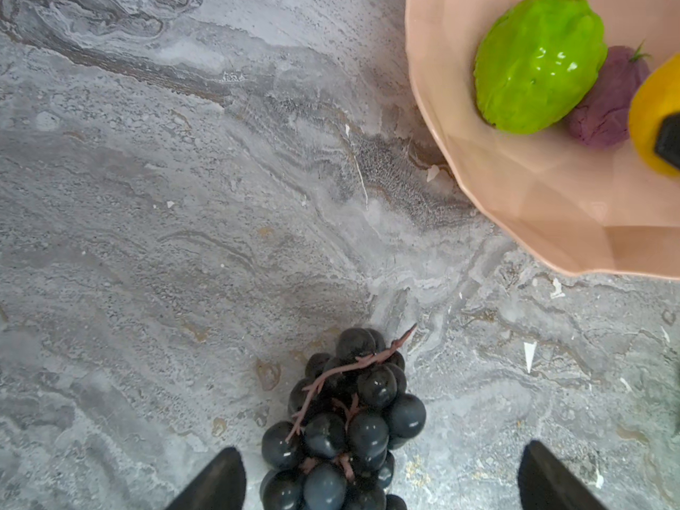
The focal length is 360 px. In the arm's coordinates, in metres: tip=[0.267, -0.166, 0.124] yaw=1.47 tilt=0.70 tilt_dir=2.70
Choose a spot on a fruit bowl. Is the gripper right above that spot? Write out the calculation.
Fruit bowl: pixel (601, 216)
Going straight down, the gripper lands at: (336, 413)
Offset right in the picture ~ 0.184 m
Offset up in the picture ~ 0.105 m
Picture right, in the arm's axes = (cos(yaw), sin(yaw)) = (cos(1.47), sin(1.47)) = (0.101, 0.995)
Picture up, in the arm's axes = (-sin(yaw), cos(yaw)) = (-0.995, 0.101)
Move = offset right * picture right + offset up * picture up = 0.184 * (0.101, 0.995) + 0.105 * (-0.995, 0.101) = (-0.086, 0.194) m
New position = tip + move = (0.267, -0.166) + (-0.086, 0.194) = (0.181, 0.028) m
Length of the move = sqrt((-0.086)**2 + 0.194**2) = 0.212 m
Lined up (within 0.02 m)? 0.212 >= 0.02, so no
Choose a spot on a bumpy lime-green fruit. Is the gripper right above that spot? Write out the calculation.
Bumpy lime-green fruit: pixel (541, 52)
Going straight down, the gripper lands at: (336, 413)
Offset right in the picture ~ 0.106 m
Offset up in the picture ~ 0.173 m
Picture right, in the arm's axes = (cos(yaw), sin(yaw)) = (cos(1.47), sin(1.47)) = (0.101, 0.995)
Picture up, in the arm's axes = (-sin(yaw), cos(yaw)) = (-0.995, 0.101)
Move = offset right * picture right + offset up * picture up = 0.106 * (0.101, 0.995) + 0.173 * (-0.995, 0.101) = (-0.161, 0.123) m
New position = tip + move = (0.267, -0.166) + (-0.161, 0.123) = (0.106, -0.043) m
Length of the move = sqrt((-0.161)**2 + 0.123**2) = 0.203 m
Lined up (within 0.02 m)? 0.203 >= 0.02, so no
